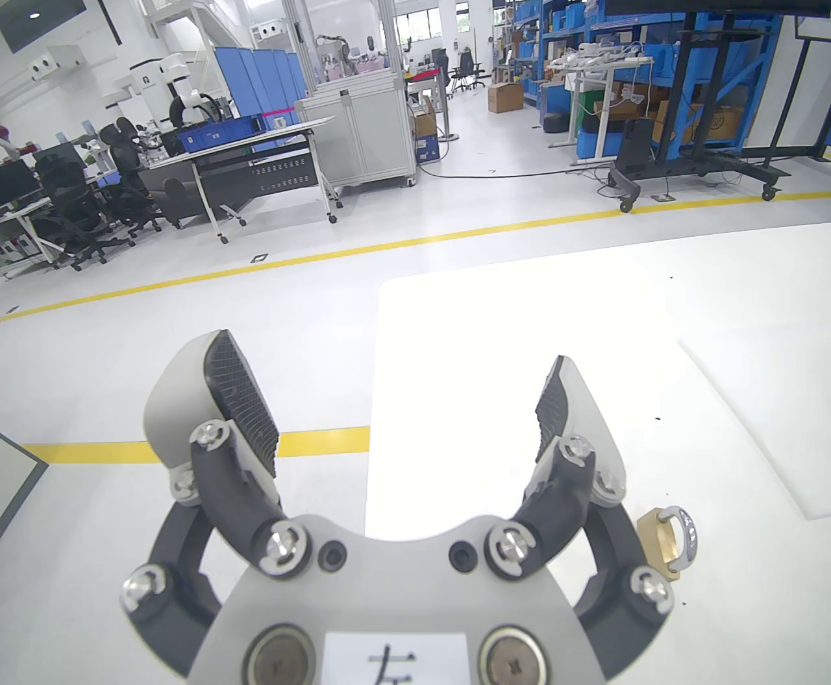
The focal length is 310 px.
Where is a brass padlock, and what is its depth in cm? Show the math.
Location: (656, 534)
Edge pixels: (658, 508), (680, 570)
Apparent size = sqrt((680 - 658)^2 + (570 - 508)^2) = 66 px
Physical size ≈ 3.9 cm
Depth = focal length * physical size / apparent size = 310 * 3.9 / 66 = 18.3 cm
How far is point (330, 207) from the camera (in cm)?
313.0
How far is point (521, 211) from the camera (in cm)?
226.3
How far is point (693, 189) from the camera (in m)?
1.995
